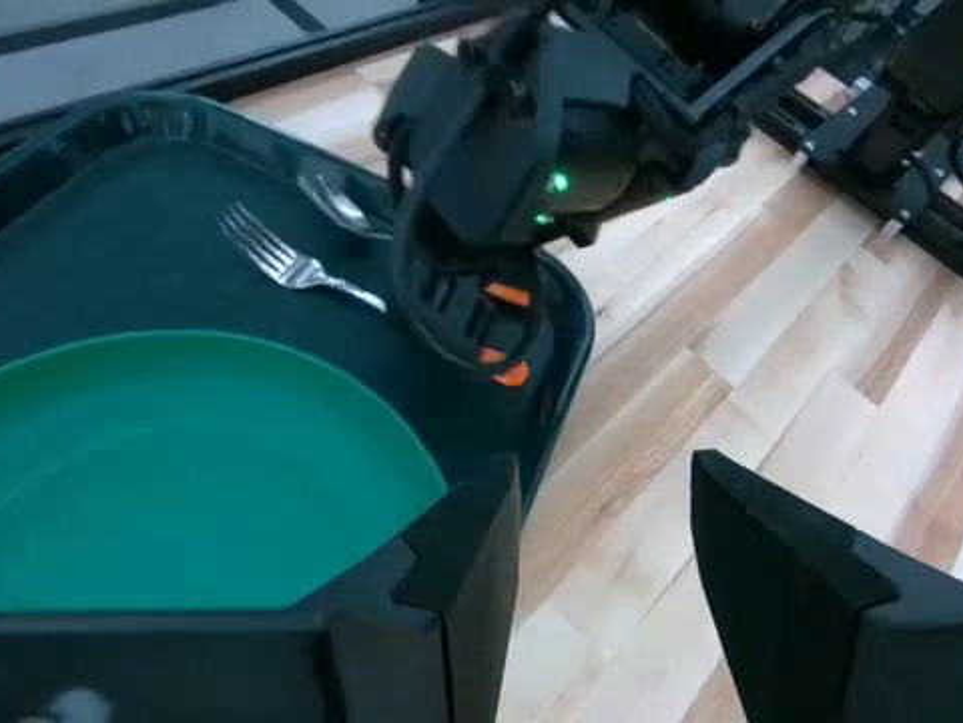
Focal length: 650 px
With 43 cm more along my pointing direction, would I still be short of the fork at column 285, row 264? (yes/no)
no

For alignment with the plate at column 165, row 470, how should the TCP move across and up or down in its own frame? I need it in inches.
7 in left, 4 in down

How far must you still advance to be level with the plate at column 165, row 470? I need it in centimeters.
17 cm

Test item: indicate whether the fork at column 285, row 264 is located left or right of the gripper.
left

